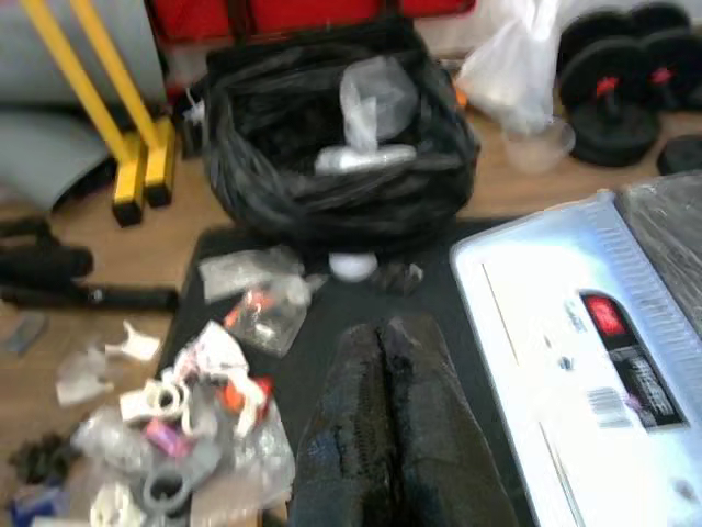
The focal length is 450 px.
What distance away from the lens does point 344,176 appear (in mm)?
827

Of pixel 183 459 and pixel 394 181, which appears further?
pixel 394 181

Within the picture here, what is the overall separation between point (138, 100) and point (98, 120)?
105mm

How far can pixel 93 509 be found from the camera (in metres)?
0.690

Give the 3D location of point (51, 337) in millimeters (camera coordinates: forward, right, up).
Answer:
(917, -629, -153)

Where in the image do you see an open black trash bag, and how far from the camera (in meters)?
(330, 166), 0.914 meters

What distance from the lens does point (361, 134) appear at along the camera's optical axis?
878mm

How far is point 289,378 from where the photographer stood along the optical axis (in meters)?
0.814

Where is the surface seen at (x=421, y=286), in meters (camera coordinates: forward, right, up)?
(0.915, 0.136, -0.046)

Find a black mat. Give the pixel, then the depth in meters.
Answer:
[330,307], 0.898 meters

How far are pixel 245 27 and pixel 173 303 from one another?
743 millimetres

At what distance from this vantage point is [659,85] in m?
1.112

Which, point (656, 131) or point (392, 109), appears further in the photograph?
point (656, 131)

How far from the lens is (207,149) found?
33.19 inches

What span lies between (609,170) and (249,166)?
2.828 feet

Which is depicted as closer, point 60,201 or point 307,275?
point 307,275

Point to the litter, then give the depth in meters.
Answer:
[185,406], 0.745 meters

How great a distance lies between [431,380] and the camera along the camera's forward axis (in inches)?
2.78

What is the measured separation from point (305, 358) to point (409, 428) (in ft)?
2.598

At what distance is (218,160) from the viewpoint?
824mm
